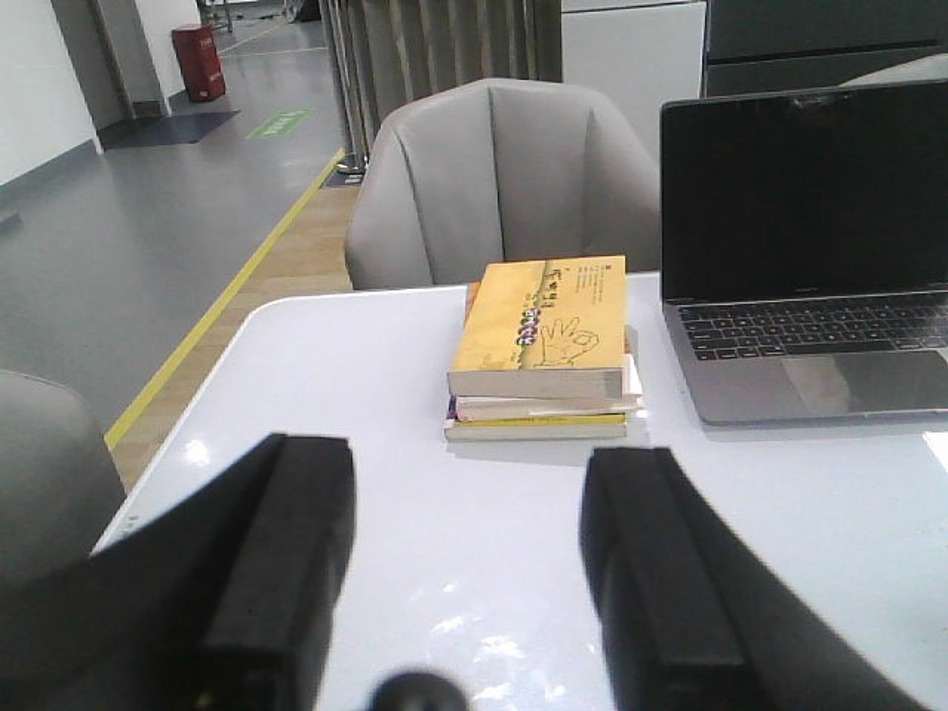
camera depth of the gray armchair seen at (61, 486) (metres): 0.716
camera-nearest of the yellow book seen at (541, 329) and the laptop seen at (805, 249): yellow book
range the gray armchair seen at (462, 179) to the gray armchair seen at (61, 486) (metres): 0.666
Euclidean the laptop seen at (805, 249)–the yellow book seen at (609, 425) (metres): 0.314
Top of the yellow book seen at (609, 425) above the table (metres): 0.016
